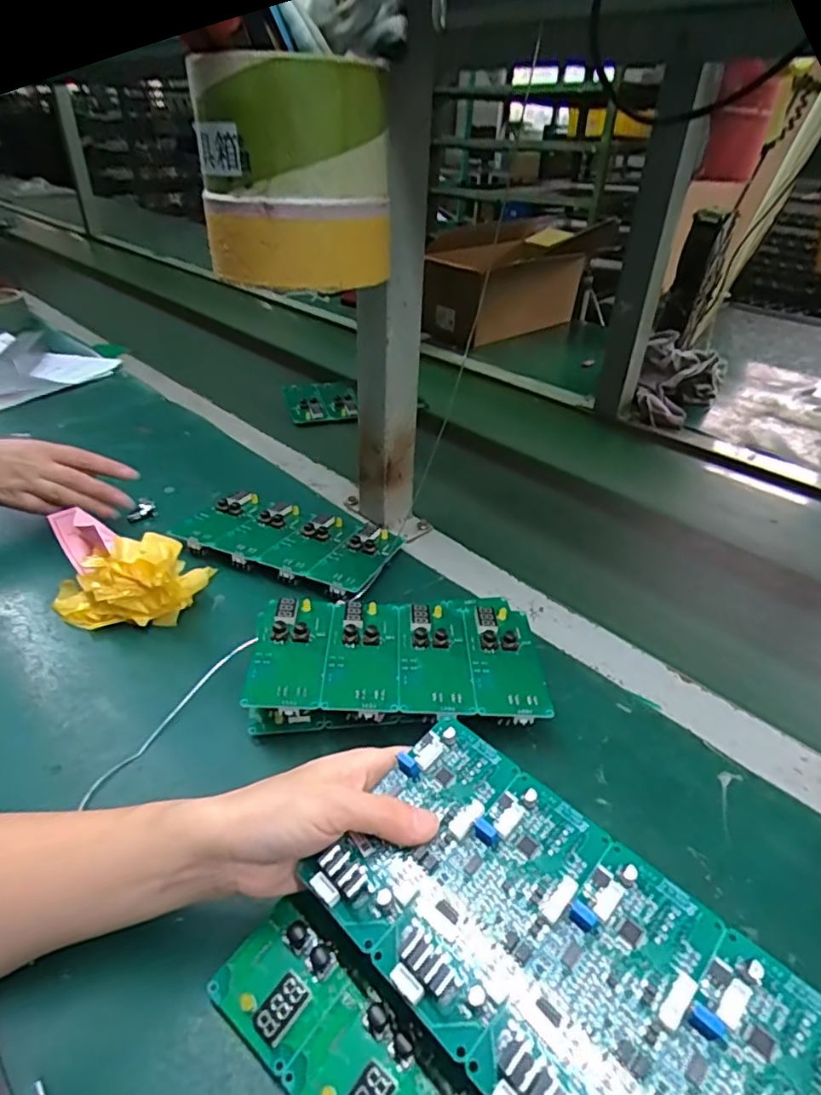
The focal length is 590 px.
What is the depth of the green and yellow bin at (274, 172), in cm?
38.1
